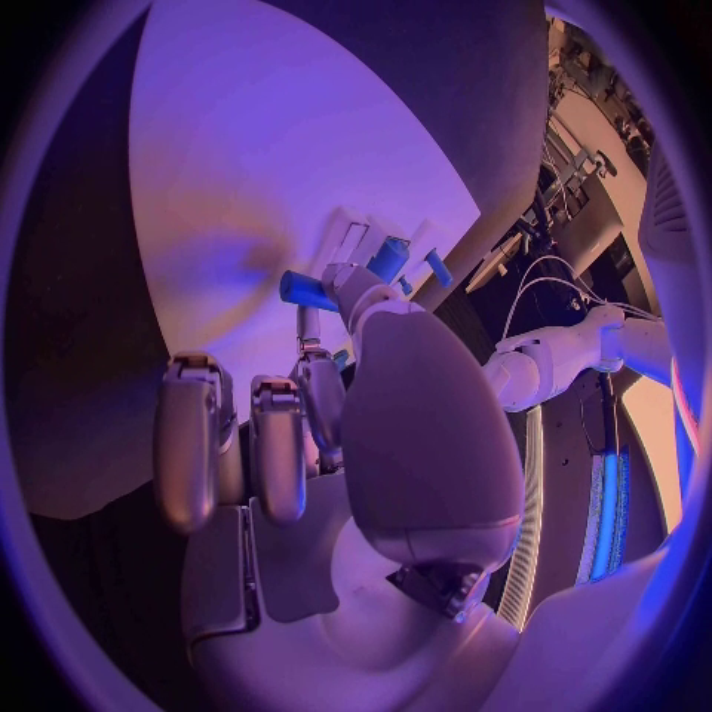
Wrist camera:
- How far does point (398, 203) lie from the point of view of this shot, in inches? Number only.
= 5.6
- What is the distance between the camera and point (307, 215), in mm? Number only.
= 105
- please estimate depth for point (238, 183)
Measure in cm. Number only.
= 6.7
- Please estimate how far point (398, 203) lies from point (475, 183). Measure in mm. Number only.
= 135
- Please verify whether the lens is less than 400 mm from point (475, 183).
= yes
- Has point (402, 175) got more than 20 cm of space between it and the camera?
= no
